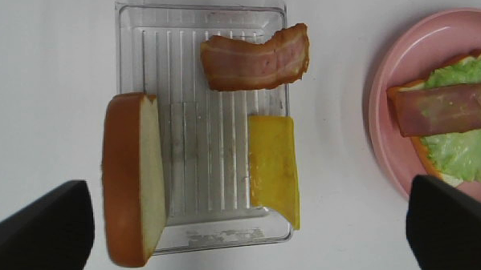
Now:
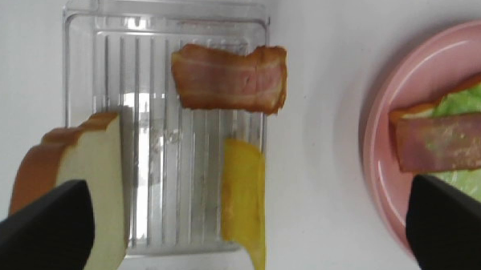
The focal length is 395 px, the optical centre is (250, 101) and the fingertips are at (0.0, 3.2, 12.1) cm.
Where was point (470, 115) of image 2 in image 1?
[455, 86]
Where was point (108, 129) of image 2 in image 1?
[153, 104]
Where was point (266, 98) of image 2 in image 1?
[288, 70]
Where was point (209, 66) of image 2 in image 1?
[233, 53]
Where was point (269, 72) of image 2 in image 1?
[290, 48]
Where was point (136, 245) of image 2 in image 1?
[175, 214]
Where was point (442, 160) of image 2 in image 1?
[437, 125]
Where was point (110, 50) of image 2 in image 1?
[146, 43]
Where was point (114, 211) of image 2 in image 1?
[158, 177]
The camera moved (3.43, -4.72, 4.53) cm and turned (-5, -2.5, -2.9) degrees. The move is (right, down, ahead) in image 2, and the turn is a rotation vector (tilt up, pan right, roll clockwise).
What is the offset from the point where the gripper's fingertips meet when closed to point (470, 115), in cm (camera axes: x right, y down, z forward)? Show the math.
In image 1: (455, 86)
Lens distortion: small
With the camera's turn undone = (455, 86) rotated by (5, 2.5, 2.9) degrees = (480, 62)
Disparity in y = 62 - 115 = -53 px
Pixels from centre = 62 - 101 = -39 px
Depth = (focal length * move down - pixels from centre * move ahead) / disparity = (395 * (-4.72) - (-39) * 4.53) / (-53) = (-1864.4 - (-176.67)) / (-53) = -1687.73 / (-53) = 31.8 cm
Right of the camera ≈ 17.5 cm
Down from the camera ≈ 1.1 cm
Offset = (right, down, depth) - fingertips = (17.5, 1.1, 31.8) - (0.0, 3.2, 12.1) = (17.5, -2.1, 19.7) cm
Between the fingers? no
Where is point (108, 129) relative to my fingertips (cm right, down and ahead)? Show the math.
In image 1: (153, 104)
Lens distortion: small
With the camera's turn undone = (153, 104) rotated by (5, 2.5, 2.9) degrees = (172, 65)
Disparity in x = 172 - 108 = 64 px
Pixels from centre = 172 - 250 = -78 px
Depth = (focal length * move right - pixels from centre * move ahead) / disparity = (395 * 3.43 - (-78) * 4.53) / 64 = (1354.85 - (-353.34)) / 64 = 1708.19 / 64 = 26.7 cm
Right of the camera = (x - centre x) * depth / focal length = (108 - 250) * 26.7 / 395 = -9.6 cm
Down from the camera = (y - centre y) * depth / focal length = (129 - 101) * 26.7 / 395 = 1.9 cm
Offset = (right, down, depth) - fingertips = (-9.6, 1.9, 26.7) - (0.0, 3.2, 12.1) = (-9.6, -1.3, 14.6) cm
Between the fingers? no
